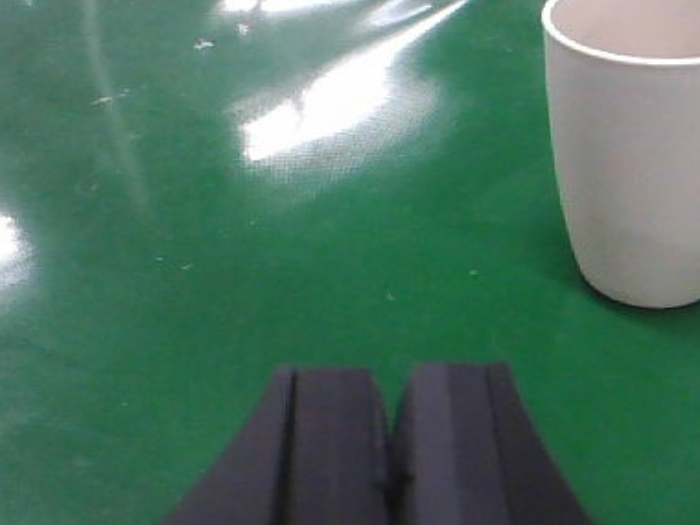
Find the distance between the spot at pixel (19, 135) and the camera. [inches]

19.5

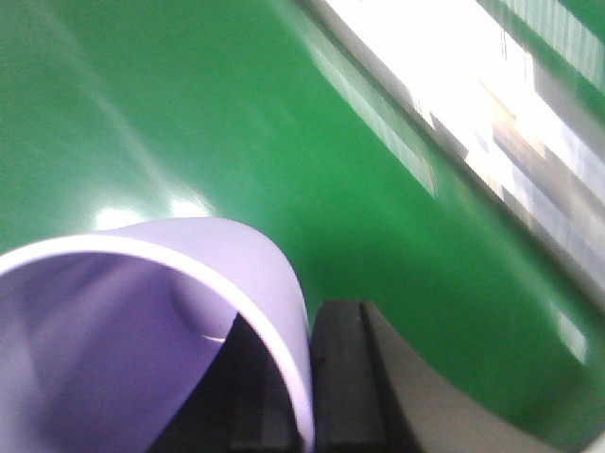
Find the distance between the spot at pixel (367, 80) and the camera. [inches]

11.4

